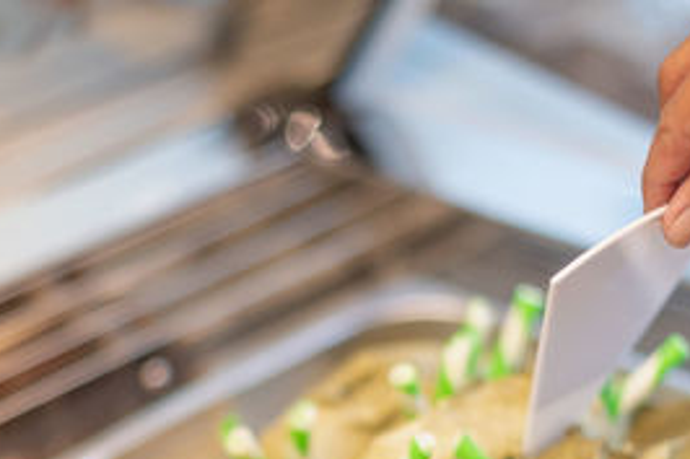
camera depth of the gelato spatula at pixel x=597, y=322 ... 0.851 m.
distance from camera to the spot at pixel x=320, y=455 ... 0.983 m.
distance from camera to the spot at pixel x=47, y=40 ... 1.094 m.
sensor-to-spot at pixel x=478, y=377 distance ... 1.008 m.
the gelato spatula at pixel x=597, y=322–the spot at pixel x=278, y=258 distance ... 0.304 m.
depth of the spot at pixel x=278, y=258 ... 1.117 m.
